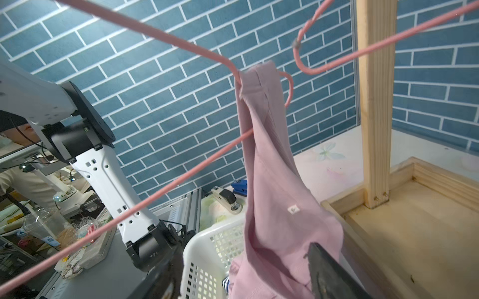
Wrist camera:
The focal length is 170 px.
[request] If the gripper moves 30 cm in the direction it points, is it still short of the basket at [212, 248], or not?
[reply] no
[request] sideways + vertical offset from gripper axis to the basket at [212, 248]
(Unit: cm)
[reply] left by 6.3 / down by 23.0
